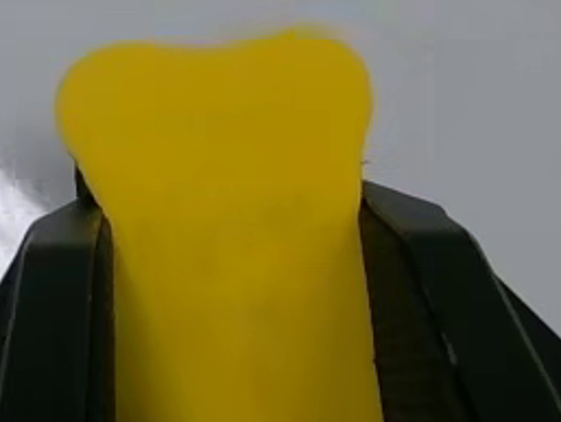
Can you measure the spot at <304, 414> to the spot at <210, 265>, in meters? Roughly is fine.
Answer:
0.02 meters.
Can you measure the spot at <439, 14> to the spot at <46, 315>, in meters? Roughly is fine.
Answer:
0.12 meters.
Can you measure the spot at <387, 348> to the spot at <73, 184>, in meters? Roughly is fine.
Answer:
0.08 meters.
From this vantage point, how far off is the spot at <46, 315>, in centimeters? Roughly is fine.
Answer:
7 centimeters.
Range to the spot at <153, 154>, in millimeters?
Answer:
97 millimeters.
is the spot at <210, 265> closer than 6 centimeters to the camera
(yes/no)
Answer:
No.
